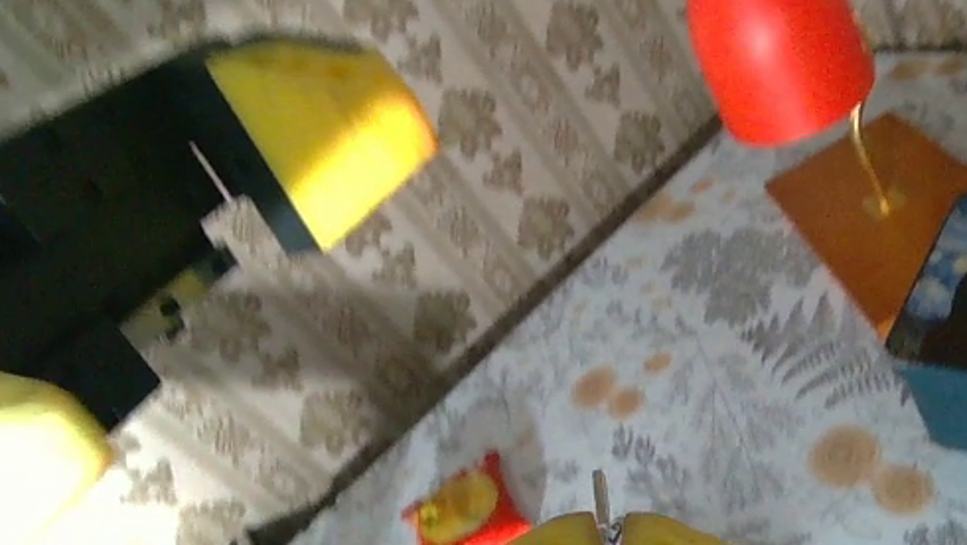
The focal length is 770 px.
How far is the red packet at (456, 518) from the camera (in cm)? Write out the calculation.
True size ≈ 6.7 cm
Endpoints: (419, 538), (508, 492)
Size in pixels = √((508 - 419)² + (538 - 492)²) = 100 px
Distance = focal length × true size / size in pixels = 770 × 6.7 / 100 = 51.6 cm
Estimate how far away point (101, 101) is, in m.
0.189
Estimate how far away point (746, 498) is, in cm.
45.3
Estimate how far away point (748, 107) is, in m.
0.377
